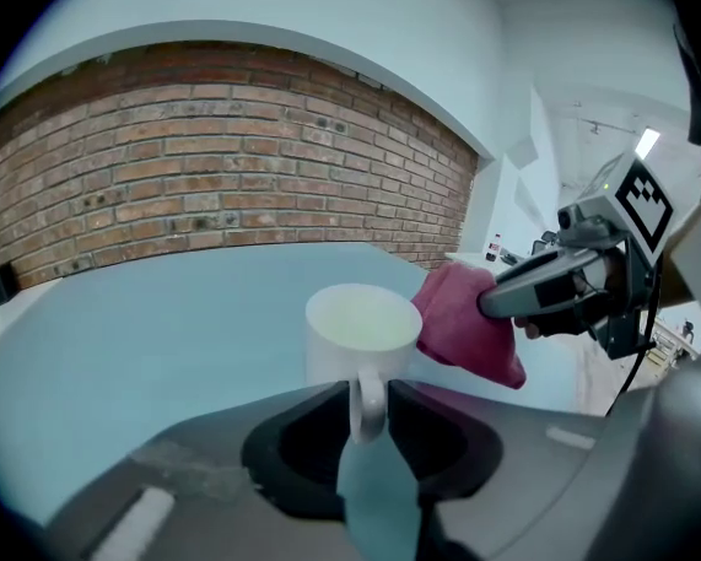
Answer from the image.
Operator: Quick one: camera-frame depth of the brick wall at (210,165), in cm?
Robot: 42.2 cm.
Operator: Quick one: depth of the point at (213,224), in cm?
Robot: 49.2 cm.
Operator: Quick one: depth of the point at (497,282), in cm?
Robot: 14.3 cm.
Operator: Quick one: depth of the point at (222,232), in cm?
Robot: 51.7 cm.
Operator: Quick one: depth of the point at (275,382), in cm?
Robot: 16.1 cm.
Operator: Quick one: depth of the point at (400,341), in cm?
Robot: 10.5 cm.
